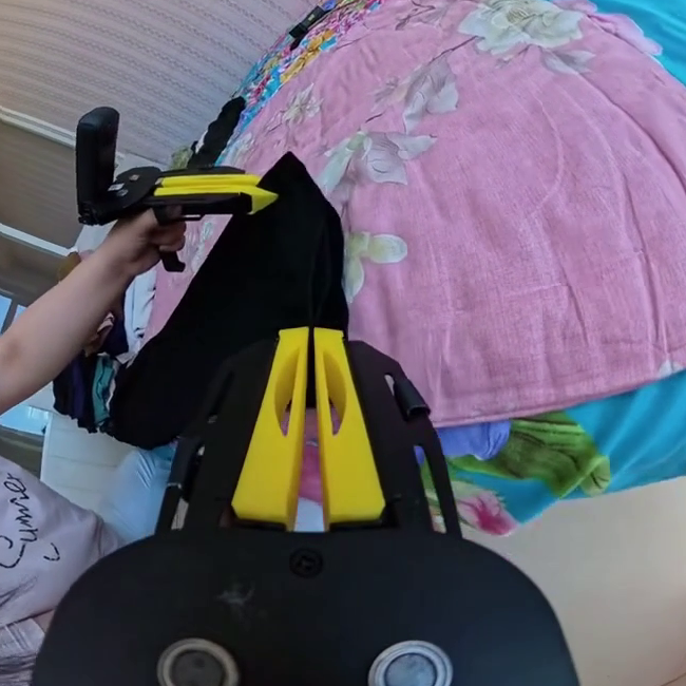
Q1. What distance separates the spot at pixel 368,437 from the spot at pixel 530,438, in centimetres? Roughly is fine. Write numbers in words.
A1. Nine centimetres

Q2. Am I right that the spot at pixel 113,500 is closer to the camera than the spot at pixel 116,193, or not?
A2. No

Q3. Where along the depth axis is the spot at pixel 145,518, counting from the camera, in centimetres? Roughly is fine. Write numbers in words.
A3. Forty-five centimetres

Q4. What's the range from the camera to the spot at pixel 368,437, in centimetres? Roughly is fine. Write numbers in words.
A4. Eight centimetres

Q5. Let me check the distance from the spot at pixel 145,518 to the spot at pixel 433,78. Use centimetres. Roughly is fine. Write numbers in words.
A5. Eighty-one centimetres

